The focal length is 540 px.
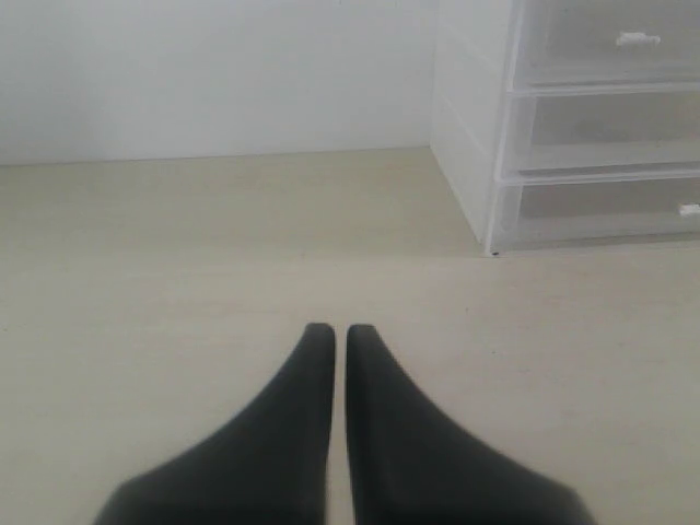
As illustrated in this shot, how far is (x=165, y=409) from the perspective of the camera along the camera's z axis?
1.138 feet

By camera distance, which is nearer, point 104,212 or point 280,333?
point 280,333

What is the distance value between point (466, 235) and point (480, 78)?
143 millimetres

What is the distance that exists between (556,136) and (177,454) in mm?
356

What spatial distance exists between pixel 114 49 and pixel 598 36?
492mm

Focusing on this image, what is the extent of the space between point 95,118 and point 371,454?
673mm

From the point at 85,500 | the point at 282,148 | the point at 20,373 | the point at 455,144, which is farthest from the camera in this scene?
the point at 282,148

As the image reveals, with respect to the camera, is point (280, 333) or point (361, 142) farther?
point (361, 142)

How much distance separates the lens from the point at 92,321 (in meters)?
0.424

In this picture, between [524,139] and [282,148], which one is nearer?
[524,139]

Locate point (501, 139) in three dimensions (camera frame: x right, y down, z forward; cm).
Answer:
(12.2, -7.8, 42.8)

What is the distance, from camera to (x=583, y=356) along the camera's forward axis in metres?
0.373

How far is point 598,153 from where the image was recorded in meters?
0.443

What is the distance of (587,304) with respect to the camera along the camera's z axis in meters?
0.419

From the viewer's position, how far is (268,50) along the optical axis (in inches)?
24.19

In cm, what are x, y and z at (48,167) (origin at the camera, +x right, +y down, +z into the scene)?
(-37.8, -8.9, 68.7)

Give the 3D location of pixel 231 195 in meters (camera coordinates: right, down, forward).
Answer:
(-0.130, -0.048, 0.603)

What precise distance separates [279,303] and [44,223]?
297mm

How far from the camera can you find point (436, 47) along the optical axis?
0.618m

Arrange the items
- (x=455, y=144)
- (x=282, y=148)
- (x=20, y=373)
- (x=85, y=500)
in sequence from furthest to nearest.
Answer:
(x=282, y=148), (x=455, y=144), (x=20, y=373), (x=85, y=500)

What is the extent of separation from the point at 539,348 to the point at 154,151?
50.7 cm

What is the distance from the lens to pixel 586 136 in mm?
435

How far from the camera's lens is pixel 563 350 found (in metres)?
0.378
